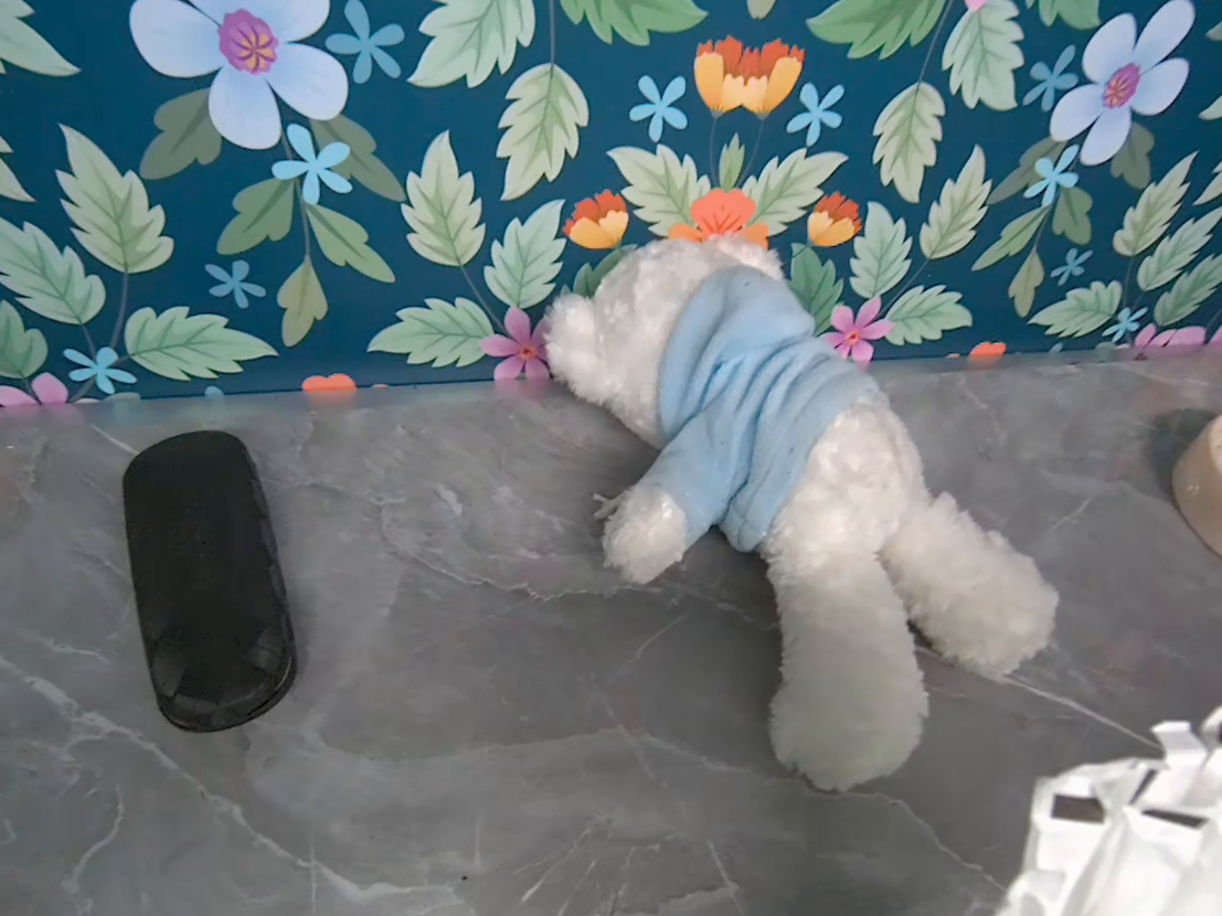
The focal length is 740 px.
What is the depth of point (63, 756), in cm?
33.0
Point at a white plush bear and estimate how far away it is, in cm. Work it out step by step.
Position in the image: (878, 555)
Opposite edges: (596, 294), (923, 685)
Size in pixels = √((923 − 596)² + (685 − 294)²) = 510 px
Real size ≈ 25.8 cm
Distance from the camera = focal length × real size ÷ size in pixels = 740 × 25.8 ÷ 510 = 37.4 cm
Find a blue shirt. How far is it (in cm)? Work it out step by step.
Position in the image: (760, 385)
Opposite edges: (669, 493), (808, 311)
Size in pixels = √((808 − 669)² + (493 − 311)²) = 229 px
Real size ≈ 11.6 cm
Distance from the camera = focal length × real size ÷ size in pixels = 740 × 11.6 ÷ 229 = 37.5 cm
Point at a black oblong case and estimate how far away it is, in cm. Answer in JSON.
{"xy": [215, 624], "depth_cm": 33.9}
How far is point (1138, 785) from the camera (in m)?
0.153
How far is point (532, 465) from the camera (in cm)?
45.9
